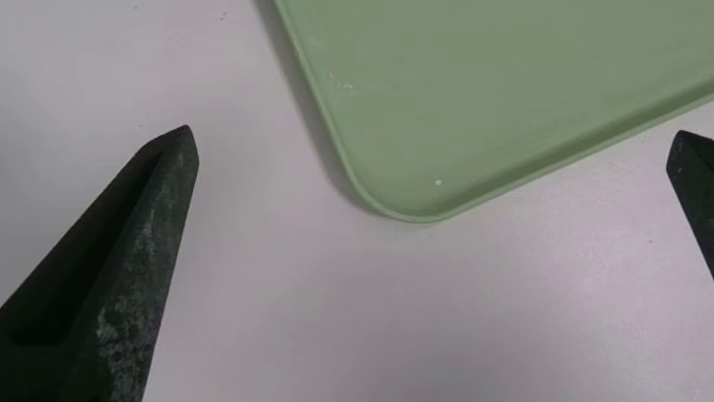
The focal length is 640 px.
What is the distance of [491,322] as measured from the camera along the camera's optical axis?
0.288 meters

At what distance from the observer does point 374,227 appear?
0.930ft

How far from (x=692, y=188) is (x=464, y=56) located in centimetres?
18.2

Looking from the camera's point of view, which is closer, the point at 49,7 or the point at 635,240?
the point at 49,7

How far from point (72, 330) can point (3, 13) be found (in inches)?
9.41

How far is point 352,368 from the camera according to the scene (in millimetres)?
282

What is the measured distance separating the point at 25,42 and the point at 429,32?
0.173m

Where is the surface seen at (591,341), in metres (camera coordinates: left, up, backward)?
(-0.109, -0.065, -0.293)

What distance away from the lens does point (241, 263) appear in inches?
10.90

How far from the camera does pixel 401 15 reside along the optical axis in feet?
0.926

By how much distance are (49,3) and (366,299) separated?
18.5cm

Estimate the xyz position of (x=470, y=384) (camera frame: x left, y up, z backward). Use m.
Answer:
(-0.051, -0.082, -0.287)

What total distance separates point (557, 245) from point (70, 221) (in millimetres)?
214

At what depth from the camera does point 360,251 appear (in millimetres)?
282

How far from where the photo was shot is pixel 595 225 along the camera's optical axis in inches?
11.57

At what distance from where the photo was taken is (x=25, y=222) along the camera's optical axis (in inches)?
10.54

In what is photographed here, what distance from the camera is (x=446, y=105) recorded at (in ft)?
0.933

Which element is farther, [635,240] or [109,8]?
[635,240]

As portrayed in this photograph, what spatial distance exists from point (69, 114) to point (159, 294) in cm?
19.4

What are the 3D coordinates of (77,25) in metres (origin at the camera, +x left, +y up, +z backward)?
(0.118, 0.075, -0.270)
